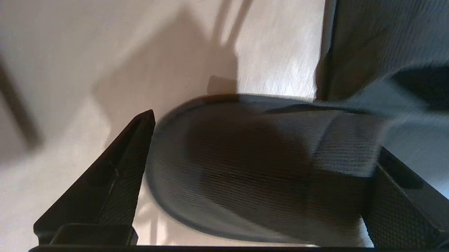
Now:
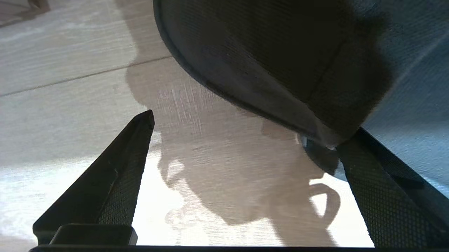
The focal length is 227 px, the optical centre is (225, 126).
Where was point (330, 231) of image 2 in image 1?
out of view
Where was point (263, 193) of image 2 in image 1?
out of view
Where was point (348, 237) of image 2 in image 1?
out of view
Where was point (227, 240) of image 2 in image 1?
out of view
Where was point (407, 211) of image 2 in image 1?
on the gripper
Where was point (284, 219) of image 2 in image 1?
out of view
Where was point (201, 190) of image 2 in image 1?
out of view
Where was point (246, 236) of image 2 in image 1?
out of view
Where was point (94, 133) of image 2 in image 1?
out of view
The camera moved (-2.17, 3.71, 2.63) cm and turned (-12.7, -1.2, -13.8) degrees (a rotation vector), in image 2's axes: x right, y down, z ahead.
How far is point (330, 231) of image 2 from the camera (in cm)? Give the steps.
Match in image 1: out of view, so can't triangulate
Estimated depth ≈ 18.1 cm
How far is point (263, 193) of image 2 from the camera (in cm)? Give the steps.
Match in image 1: out of view, so can't triangulate
Estimated depth ≈ 18.1 cm
